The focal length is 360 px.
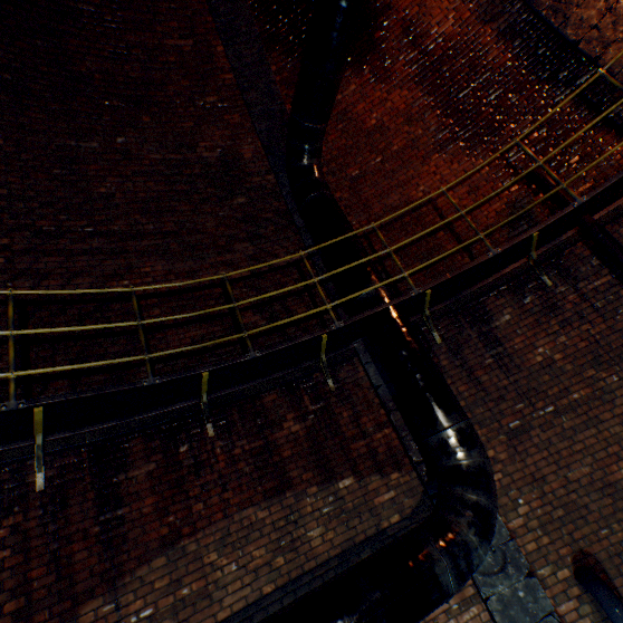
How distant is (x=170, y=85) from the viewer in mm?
6124

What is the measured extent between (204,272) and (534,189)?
563 cm

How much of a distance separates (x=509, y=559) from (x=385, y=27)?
8.39 meters

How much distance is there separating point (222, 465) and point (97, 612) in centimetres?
176

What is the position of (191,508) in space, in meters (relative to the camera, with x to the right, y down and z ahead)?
(-1.46, 2.39, 4.44)

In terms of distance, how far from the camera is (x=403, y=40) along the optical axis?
6.26 metres

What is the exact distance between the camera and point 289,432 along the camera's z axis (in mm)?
5191

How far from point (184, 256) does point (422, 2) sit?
601 cm

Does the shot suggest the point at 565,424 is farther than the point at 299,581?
Yes

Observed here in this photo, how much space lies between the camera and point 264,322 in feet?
19.5

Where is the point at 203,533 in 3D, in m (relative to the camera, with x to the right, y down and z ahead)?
(-1.28, 2.62, 4.34)

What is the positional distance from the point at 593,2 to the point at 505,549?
25.1ft

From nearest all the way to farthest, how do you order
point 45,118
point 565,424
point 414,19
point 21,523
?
point 21,523, point 565,424, point 45,118, point 414,19

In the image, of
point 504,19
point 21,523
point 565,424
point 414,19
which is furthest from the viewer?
point 414,19

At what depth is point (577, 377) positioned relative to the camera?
5005mm

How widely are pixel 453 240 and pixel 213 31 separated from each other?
558 centimetres

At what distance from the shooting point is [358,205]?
6.59 m

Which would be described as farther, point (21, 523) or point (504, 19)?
point (504, 19)

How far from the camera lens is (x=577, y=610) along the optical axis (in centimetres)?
425

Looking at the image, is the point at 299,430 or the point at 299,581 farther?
the point at 299,430

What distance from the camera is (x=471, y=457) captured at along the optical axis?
3992 millimetres

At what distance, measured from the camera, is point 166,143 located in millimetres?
6148

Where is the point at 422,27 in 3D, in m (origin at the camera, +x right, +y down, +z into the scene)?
(1.96, -5.02, 6.13)
